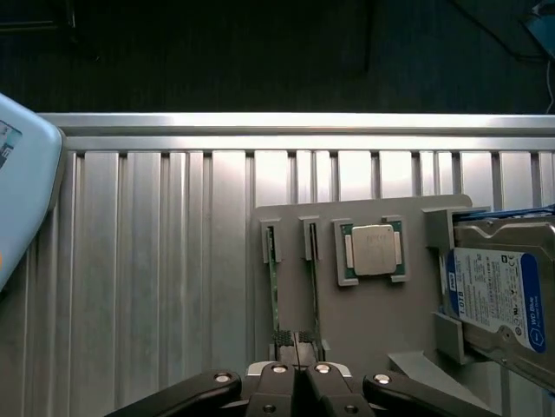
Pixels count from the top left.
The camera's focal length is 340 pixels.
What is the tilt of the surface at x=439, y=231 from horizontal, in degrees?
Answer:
89 degrees
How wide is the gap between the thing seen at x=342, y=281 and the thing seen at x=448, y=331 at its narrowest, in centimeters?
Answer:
7 centimetres
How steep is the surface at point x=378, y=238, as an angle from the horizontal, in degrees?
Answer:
2 degrees
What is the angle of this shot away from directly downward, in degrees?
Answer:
6 degrees
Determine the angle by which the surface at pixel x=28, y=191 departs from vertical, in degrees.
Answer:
87 degrees
